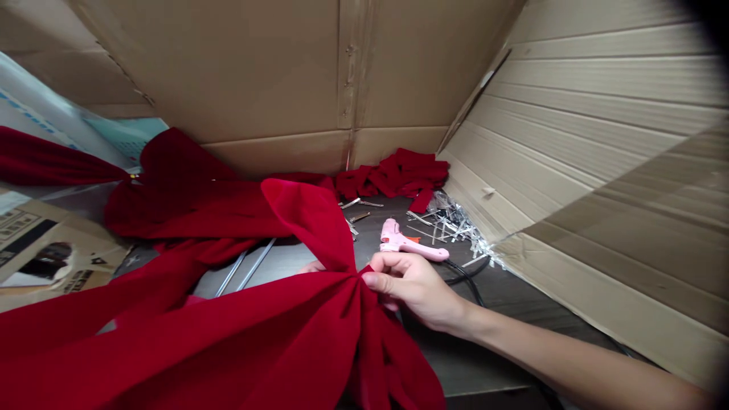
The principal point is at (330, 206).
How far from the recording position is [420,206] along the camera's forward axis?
1.385ft

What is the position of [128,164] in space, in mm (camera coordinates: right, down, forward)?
(-445, -124, 403)

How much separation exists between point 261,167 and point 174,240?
0.829 ft

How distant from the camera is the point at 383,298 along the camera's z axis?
0.592ft

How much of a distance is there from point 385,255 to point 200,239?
0.31m

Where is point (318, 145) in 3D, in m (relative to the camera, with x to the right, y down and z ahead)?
(-0.033, -0.195, 0.436)

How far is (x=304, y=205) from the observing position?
8.17 inches

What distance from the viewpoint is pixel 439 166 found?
1.444ft

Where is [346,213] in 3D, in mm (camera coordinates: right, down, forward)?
(32, 16, 410)

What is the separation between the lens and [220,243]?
0.31 m

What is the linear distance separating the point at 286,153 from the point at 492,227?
45.5 cm

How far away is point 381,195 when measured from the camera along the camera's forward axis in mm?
465

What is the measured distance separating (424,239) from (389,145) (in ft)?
1.06

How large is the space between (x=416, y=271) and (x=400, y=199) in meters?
0.30

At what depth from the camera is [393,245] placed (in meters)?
0.31

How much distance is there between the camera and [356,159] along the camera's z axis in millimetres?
510

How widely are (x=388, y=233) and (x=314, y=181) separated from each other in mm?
271

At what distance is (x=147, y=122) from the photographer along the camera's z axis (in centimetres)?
33.3
